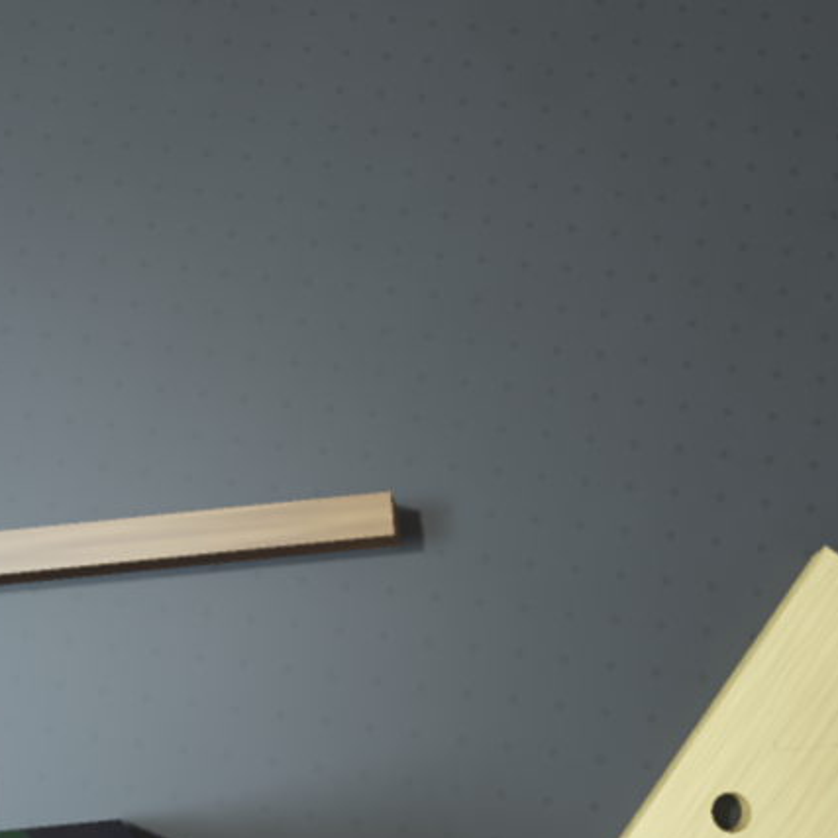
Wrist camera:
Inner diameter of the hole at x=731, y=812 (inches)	0.3
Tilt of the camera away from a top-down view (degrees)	16
